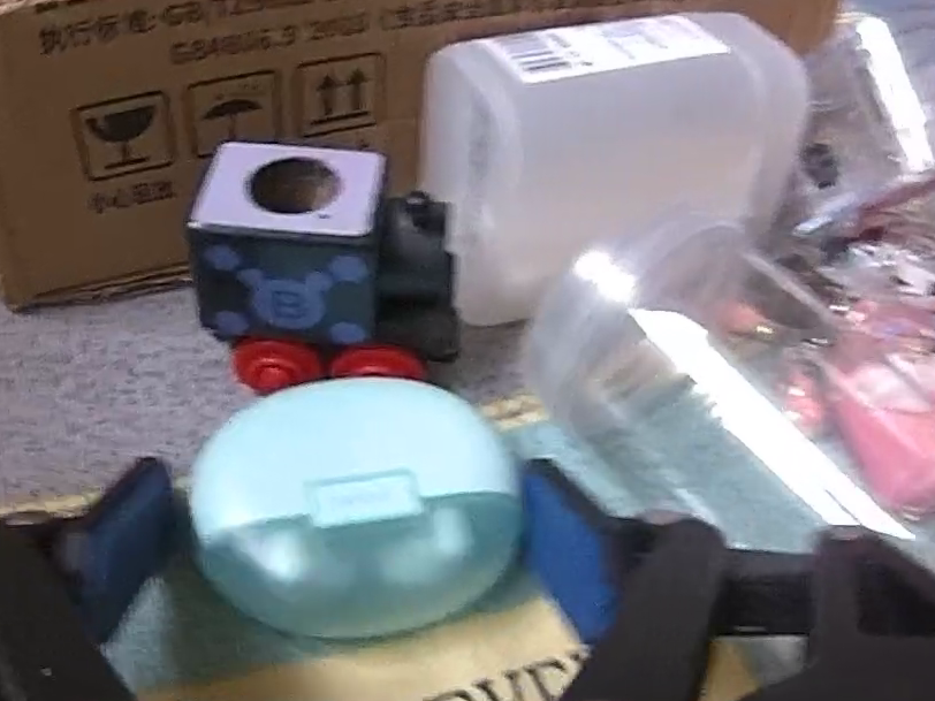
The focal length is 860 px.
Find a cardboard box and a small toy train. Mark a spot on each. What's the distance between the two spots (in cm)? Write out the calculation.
Cardboard box: at (80, 105), depth ≈ 16.7 cm
Small toy train: at (322, 276), depth ≈ 15.3 cm
Difference in the image plane ≈ 6.1 cm
Depth difference = 16.7 - 15.3 = 1.4 cm
Distance = sqrt(difference in the image plane^2 + depth difference^2) = sqrt(6.1^2 + 1.4^2) = 6.3 cm
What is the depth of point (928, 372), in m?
0.152
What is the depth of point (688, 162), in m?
0.174
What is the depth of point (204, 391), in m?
0.182
